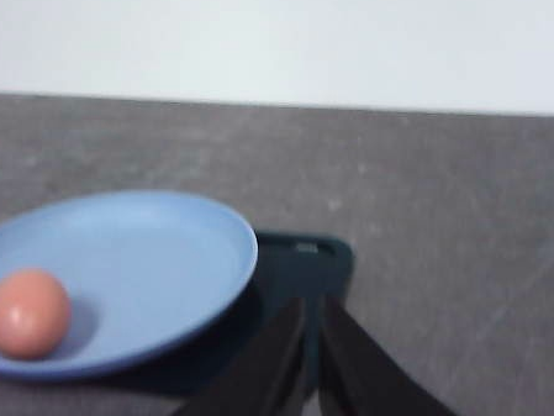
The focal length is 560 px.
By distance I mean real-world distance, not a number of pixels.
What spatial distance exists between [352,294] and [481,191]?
199 mm

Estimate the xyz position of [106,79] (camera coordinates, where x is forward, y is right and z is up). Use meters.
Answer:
(0.792, -0.238, 0.181)

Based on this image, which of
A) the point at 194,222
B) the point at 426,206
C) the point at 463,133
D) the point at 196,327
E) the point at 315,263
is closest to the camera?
the point at 196,327

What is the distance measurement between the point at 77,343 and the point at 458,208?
31.4 centimetres

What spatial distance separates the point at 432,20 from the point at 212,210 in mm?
400

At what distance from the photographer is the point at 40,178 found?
1.842ft

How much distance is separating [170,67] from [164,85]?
29mm

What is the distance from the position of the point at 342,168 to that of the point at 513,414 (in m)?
0.313

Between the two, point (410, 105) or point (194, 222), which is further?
point (410, 105)

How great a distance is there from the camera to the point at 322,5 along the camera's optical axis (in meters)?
0.677

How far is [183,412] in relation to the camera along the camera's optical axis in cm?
7.9

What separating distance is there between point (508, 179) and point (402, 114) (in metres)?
0.212

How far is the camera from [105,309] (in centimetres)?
36.2

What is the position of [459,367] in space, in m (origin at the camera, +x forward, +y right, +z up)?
(0.314, 0.103, -0.089)

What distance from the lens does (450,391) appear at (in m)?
0.299

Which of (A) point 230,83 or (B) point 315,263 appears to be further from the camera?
(A) point 230,83

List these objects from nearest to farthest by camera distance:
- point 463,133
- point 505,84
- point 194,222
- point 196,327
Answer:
1. point 196,327
2. point 194,222
3. point 463,133
4. point 505,84

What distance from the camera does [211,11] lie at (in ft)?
2.337

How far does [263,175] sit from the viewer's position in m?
0.549

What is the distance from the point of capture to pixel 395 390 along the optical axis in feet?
0.271

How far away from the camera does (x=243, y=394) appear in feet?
0.272

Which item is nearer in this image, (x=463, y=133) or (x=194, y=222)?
(x=194, y=222)

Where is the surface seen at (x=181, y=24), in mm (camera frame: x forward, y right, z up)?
(729, -124, 241)
